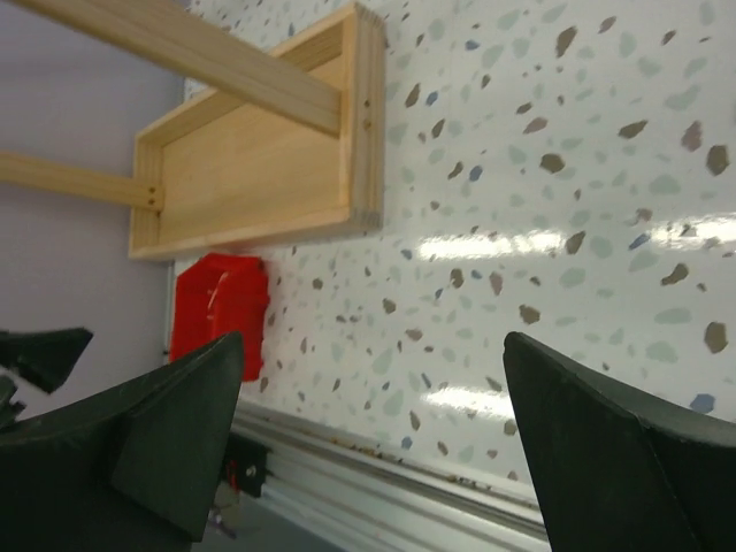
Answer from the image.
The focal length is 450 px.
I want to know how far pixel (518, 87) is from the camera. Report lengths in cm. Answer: Approx. 39.9 cm.
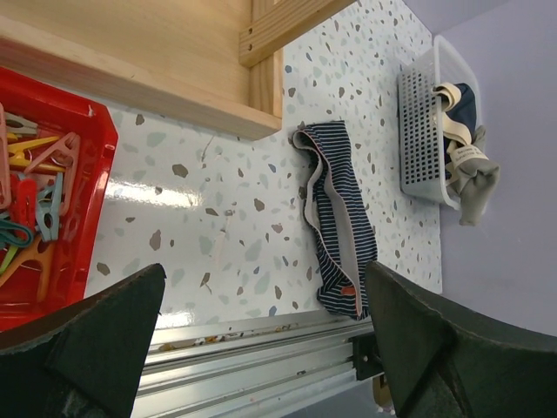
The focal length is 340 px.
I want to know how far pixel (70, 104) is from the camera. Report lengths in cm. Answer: Approx. 26.5 cm.
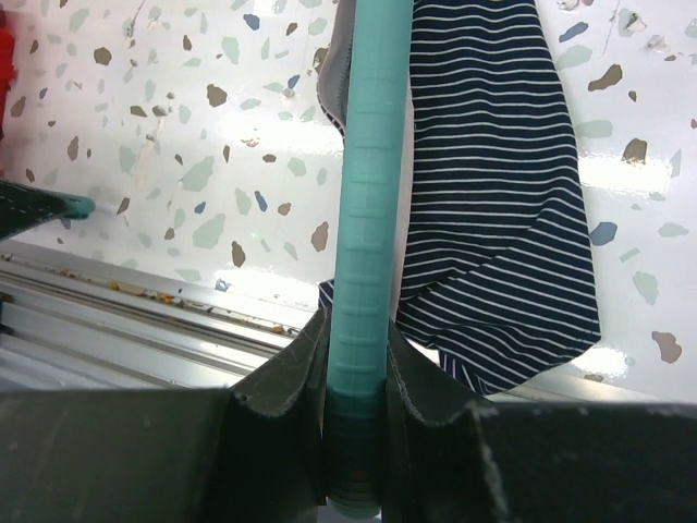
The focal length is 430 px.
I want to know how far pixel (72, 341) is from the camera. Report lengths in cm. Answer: Approx. 37.0 cm.
